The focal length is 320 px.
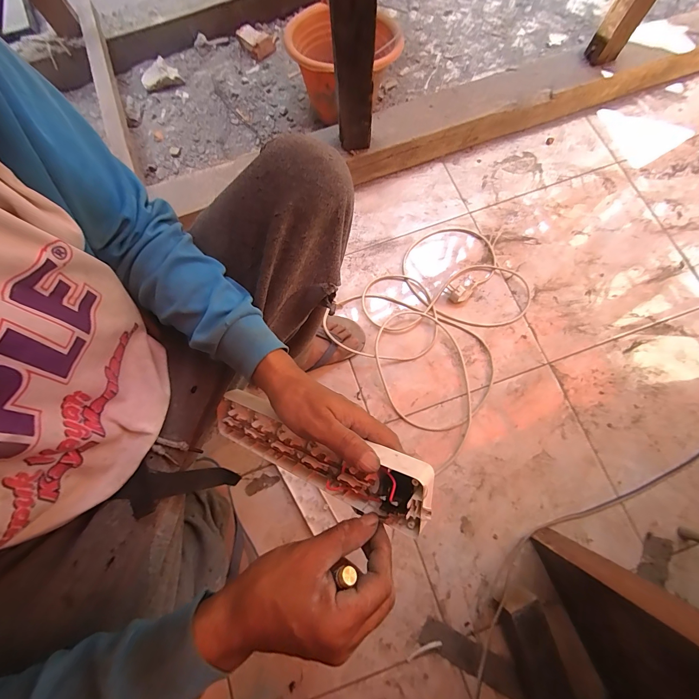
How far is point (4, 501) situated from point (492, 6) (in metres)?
1.508

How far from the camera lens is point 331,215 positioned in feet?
1.103

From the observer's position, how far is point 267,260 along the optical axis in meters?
0.332

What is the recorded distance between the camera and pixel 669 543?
60.8 cm

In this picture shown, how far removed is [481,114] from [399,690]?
1.210m

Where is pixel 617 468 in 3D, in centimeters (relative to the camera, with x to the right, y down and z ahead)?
(53.7, 23.9, 64.2)

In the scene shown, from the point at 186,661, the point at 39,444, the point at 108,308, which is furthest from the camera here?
the point at 108,308

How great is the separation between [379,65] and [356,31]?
0.222 meters

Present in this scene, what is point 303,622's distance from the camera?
210 mm

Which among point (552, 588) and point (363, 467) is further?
point (552, 588)

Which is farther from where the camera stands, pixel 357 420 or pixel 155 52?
pixel 155 52

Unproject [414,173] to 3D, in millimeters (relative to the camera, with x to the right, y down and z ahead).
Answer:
(167, -455, 828)

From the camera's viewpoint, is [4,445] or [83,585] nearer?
[4,445]

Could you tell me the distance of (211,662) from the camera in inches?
8.47

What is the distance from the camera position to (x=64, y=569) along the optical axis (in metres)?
0.308

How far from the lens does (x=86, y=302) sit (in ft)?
0.906

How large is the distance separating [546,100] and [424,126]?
316 millimetres

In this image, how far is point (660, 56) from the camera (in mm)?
824

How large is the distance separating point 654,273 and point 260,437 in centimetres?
93.0

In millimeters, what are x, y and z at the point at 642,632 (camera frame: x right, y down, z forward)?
(347, 334, 380)

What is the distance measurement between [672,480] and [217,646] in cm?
83.8

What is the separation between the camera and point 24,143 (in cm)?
20.7

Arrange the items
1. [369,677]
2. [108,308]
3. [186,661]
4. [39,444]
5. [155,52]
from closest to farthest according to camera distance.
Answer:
[186,661] → [39,444] → [108,308] → [369,677] → [155,52]
